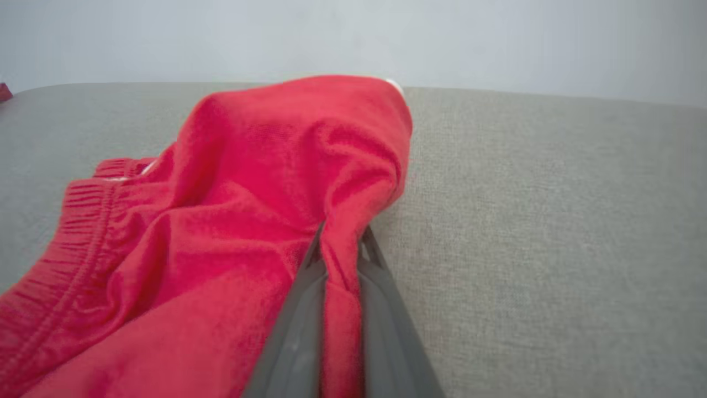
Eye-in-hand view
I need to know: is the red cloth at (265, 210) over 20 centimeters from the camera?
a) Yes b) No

b

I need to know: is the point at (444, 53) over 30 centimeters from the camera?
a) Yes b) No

a

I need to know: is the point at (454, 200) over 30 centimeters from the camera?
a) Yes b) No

b

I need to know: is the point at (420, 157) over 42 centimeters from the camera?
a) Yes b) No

b

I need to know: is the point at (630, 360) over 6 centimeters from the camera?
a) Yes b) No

a

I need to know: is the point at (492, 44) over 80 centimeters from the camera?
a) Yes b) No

b

